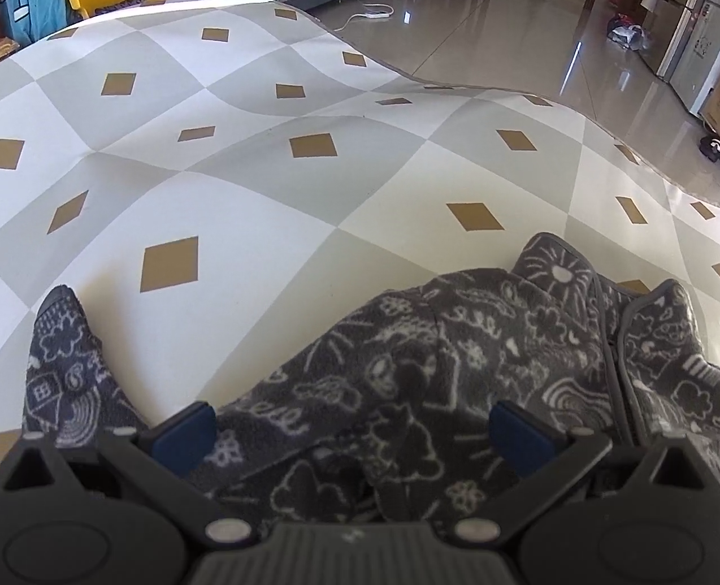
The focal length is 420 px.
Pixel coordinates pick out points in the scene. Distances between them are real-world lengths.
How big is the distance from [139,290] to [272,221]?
4.43 inches

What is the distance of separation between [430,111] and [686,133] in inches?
73.01

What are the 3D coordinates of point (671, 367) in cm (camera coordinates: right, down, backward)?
(22.2, 5.1, -23.7)

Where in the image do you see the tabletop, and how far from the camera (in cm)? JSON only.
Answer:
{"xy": [241, 189], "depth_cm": 33.8}

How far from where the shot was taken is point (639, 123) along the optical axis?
143.4 cm

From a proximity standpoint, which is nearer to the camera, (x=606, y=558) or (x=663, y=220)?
(x=606, y=558)

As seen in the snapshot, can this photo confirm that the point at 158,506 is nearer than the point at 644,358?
Yes

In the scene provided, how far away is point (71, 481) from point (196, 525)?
0.102ft

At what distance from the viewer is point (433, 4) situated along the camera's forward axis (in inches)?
72.51

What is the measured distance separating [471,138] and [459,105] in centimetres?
9.3

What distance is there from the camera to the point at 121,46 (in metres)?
0.472

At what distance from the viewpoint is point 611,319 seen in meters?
0.253

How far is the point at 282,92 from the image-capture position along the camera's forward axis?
0.578 metres

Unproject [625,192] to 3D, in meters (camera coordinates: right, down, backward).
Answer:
(0.352, -0.135, -0.468)

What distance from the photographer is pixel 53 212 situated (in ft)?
1.128

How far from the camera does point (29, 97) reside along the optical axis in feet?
1.247

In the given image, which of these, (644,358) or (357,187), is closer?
(644,358)

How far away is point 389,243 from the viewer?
31.6 centimetres

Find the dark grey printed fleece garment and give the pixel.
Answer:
[433, 371]
